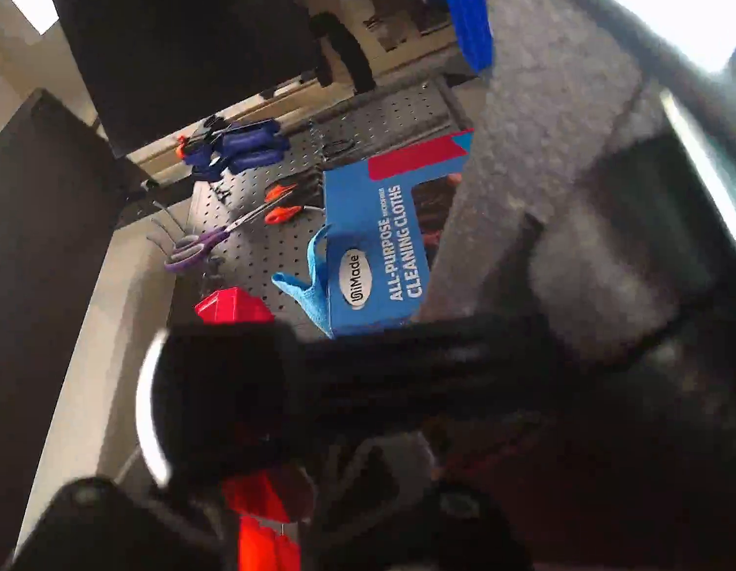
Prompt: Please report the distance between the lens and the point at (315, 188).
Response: ~73.7 cm

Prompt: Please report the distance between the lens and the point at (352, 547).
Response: ~7.1 cm

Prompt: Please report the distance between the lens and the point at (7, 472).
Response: ~52.1 cm

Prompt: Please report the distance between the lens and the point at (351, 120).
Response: ~86.7 cm

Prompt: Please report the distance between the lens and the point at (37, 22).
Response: ~96.9 cm

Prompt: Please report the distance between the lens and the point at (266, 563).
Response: ~34.8 cm

